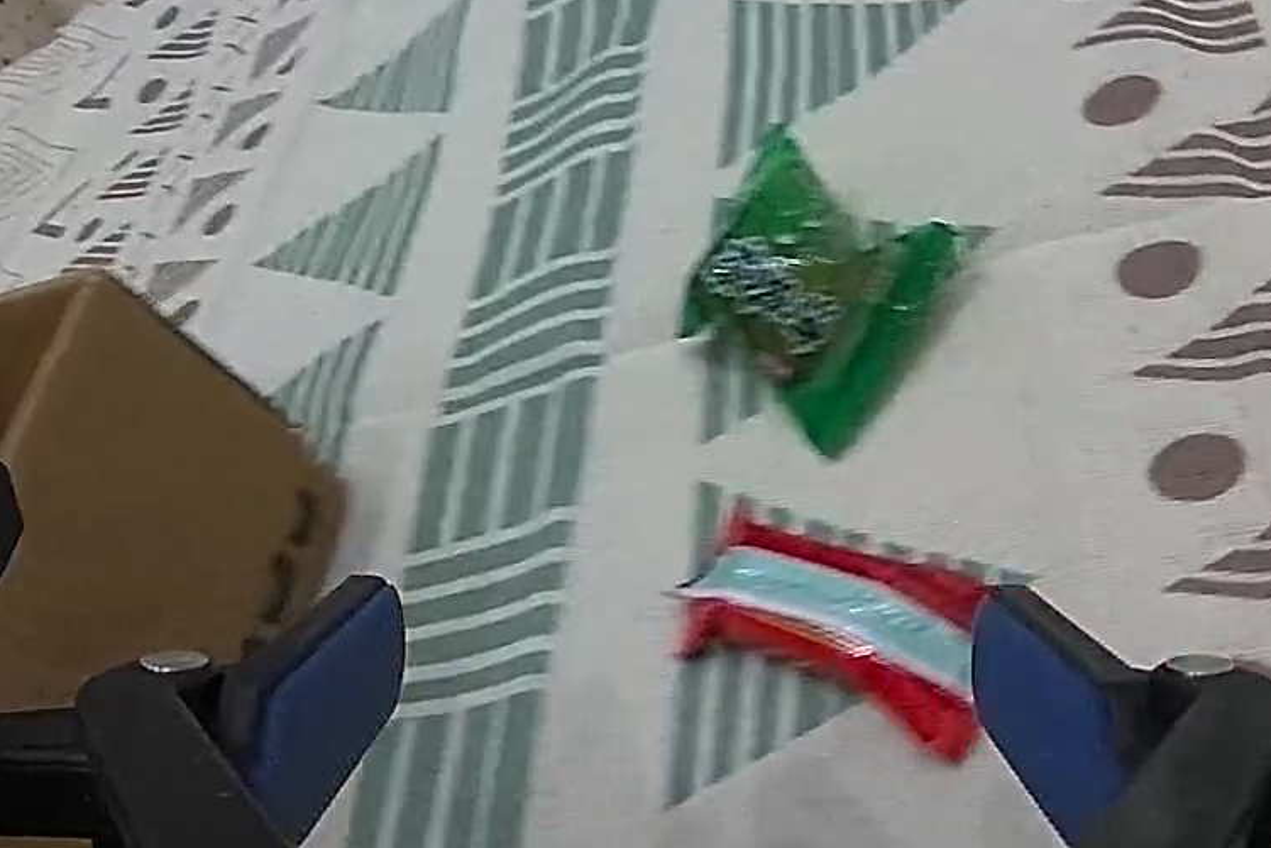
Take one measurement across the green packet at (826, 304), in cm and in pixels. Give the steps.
Real span ~ 4.8 cm
Endpoints: (714, 241), (911, 353)
Span in the image = sqrt((911 - 714)**2 + (353 - 241)**2) = 227 px
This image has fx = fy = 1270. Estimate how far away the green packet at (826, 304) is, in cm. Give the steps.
Depth = focal length * real span / span in the image = 1270 * 4.8 / 227 = 26.9 cm
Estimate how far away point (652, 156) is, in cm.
35.0
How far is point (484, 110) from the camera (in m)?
0.42
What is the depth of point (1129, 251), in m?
0.25
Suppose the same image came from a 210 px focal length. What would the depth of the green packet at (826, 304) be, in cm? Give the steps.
Depth = focal length * real span / span in the image = 210 * 4.8 / 227 = 4.4 cm
